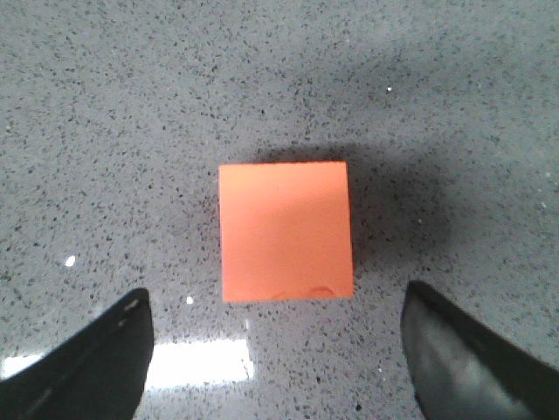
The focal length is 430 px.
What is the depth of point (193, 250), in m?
0.253
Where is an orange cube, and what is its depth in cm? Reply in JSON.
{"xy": [286, 232], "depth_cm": 19.5}
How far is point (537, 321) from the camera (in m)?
0.255
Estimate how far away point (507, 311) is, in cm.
25.5
